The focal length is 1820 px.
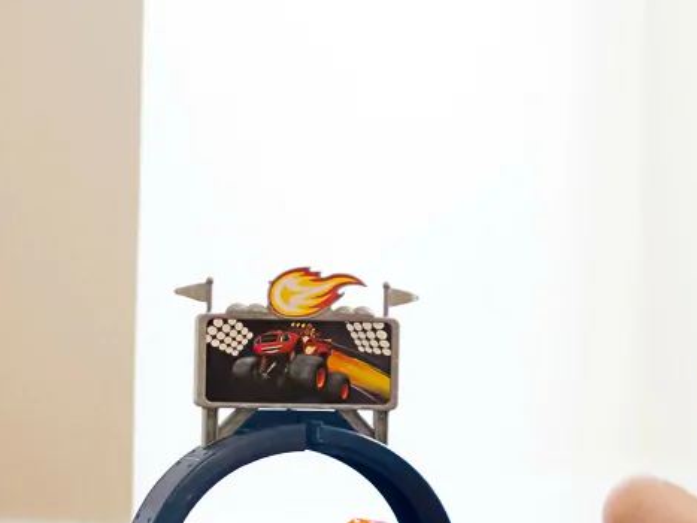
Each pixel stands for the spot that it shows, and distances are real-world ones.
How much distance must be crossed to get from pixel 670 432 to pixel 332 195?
1132 mm

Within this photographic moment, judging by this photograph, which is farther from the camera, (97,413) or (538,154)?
(538,154)

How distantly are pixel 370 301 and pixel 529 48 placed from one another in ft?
2.18

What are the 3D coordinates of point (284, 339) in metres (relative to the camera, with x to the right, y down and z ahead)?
(-0.04, 0.05, 1.08)

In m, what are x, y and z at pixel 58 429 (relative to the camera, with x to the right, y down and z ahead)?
(-0.28, 0.16, 1.78)

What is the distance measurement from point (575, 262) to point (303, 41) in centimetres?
87

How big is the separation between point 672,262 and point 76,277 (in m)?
1.59

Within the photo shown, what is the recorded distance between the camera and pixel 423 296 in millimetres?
2390

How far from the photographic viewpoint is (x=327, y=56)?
2245mm

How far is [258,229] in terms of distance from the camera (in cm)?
206

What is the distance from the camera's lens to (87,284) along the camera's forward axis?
1.79 metres

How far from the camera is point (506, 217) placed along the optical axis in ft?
8.73

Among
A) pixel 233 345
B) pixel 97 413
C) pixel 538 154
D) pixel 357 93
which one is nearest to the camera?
pixel 233 345

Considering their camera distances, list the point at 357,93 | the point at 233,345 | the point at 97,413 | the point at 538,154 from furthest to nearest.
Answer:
1. the point at 538,154
2. the point at 357,93
3. the point at 97,413
4. the point at 233,345

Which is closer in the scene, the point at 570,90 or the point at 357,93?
the point at 357,93

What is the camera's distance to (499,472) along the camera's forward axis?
2589 millimetres

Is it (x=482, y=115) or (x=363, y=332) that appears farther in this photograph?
(x=482, y=115)

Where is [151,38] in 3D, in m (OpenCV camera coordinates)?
(-0.19, -0.22, 1.81)

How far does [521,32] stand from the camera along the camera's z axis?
274cm

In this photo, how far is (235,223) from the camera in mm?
1994

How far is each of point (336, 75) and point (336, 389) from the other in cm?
123

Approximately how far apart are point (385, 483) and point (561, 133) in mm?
1836

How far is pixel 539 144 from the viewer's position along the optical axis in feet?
9.16
